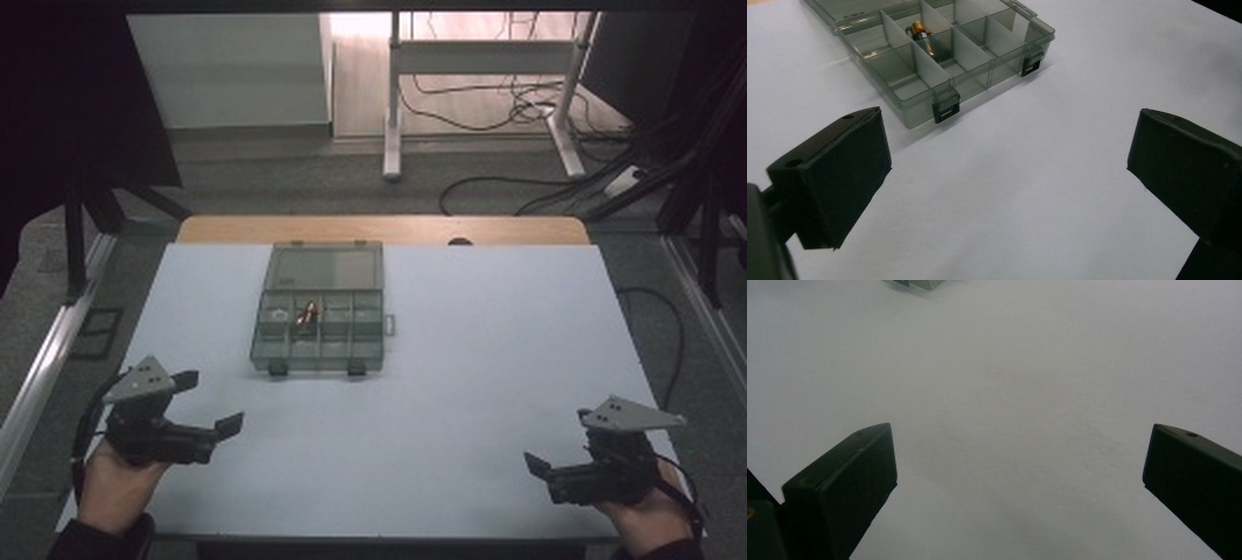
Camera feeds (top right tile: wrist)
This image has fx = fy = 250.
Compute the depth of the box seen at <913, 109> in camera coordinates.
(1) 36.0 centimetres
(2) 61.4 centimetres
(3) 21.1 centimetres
(3) 21.1 centimetres
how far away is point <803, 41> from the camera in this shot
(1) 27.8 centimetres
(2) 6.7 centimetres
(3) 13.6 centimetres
(1) 27.8 centimetres
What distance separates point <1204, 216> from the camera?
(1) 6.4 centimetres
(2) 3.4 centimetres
(1) 6.4 centimetres
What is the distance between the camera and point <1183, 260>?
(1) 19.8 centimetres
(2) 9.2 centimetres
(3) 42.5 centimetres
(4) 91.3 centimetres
(1) 19.8 centimetres
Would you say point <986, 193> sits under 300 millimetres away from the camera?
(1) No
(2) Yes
(2) Yes
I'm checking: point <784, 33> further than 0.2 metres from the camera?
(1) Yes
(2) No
(1) Yes
